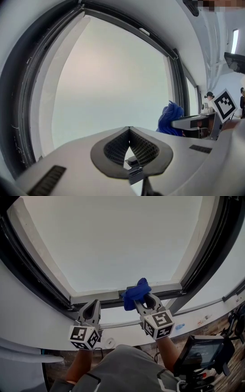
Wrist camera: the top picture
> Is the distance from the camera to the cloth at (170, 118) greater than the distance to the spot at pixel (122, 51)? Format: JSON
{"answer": false}
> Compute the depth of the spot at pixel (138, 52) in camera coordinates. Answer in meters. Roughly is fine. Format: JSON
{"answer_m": 0.37}
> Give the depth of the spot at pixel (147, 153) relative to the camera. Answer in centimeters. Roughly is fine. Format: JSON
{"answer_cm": 6}
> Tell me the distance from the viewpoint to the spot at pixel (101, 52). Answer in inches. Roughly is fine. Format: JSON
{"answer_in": 11}
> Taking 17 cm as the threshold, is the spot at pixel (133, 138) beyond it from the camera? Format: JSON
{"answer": false}
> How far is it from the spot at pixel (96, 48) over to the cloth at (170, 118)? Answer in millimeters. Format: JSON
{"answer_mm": 384}
